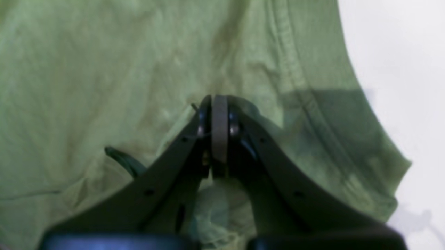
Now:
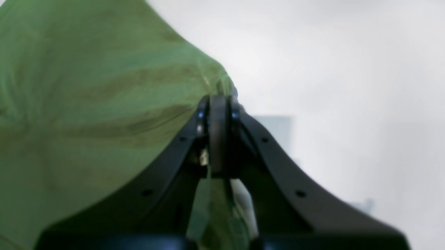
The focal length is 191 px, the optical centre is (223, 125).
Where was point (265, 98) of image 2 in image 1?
out of view
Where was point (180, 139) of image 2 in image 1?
on the gripper
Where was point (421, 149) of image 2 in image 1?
out of view
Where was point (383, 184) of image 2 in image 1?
[380, 26]
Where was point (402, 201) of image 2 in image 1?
[419, 45]
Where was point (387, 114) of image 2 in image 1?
out of view
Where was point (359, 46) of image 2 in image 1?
out of view
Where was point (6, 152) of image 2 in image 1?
out of view
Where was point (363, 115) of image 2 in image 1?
out of view
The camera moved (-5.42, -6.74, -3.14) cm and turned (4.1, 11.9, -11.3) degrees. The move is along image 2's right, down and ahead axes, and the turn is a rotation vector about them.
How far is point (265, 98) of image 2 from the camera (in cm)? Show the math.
In image 1: out of view, so can't triangulate
Depth ≈ 13.4 cm
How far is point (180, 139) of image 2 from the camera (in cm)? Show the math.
In image 1: it moves with the camera, so can't triangulate
Depth ≈ 8.4 cm
